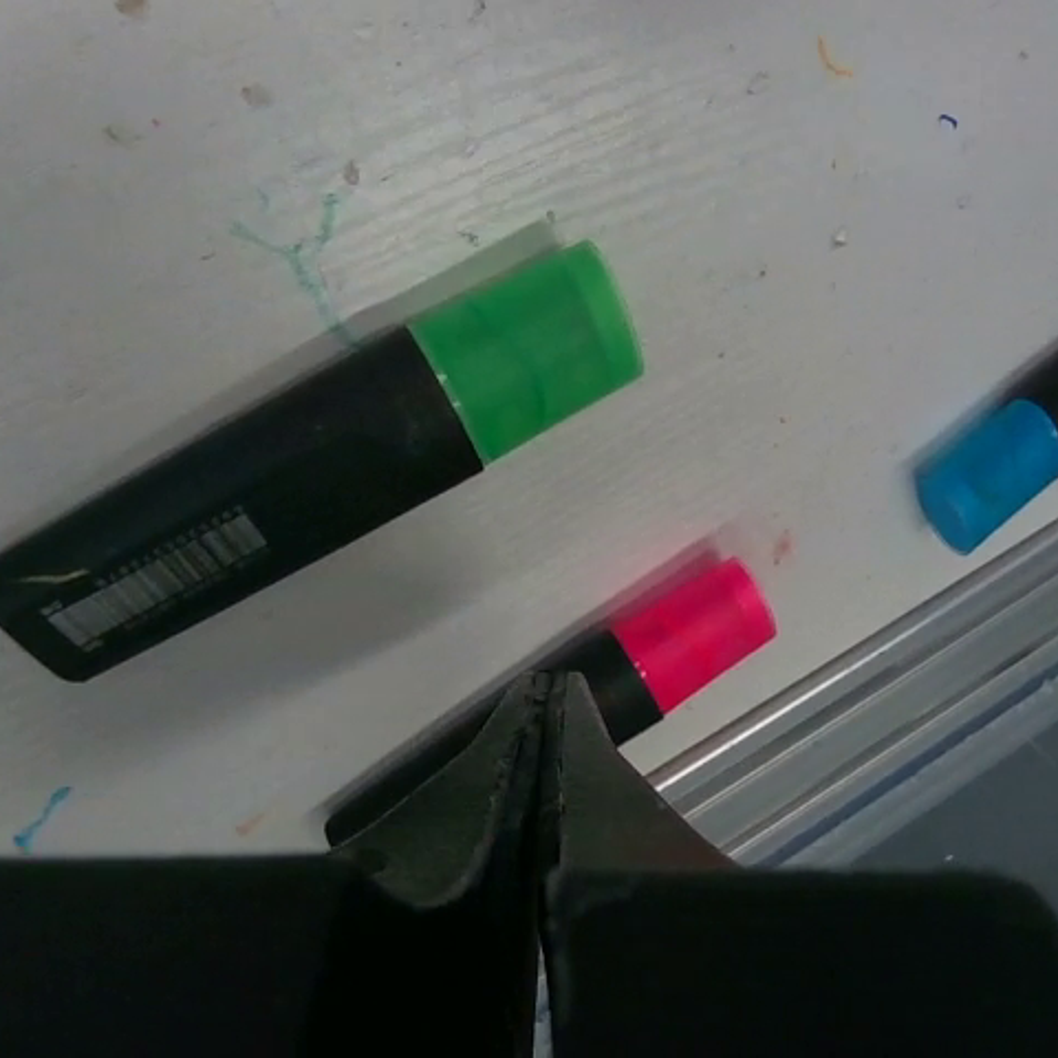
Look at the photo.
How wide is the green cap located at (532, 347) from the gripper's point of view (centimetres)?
3.2 cm.

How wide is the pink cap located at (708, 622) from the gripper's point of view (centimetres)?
2.2 cm.

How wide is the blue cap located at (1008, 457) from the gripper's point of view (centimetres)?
2.3 cm.

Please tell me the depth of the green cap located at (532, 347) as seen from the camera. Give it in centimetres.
13.6 cm.

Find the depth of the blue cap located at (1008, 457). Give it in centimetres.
20.8 cm.

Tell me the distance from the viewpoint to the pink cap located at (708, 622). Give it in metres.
0.188 m.

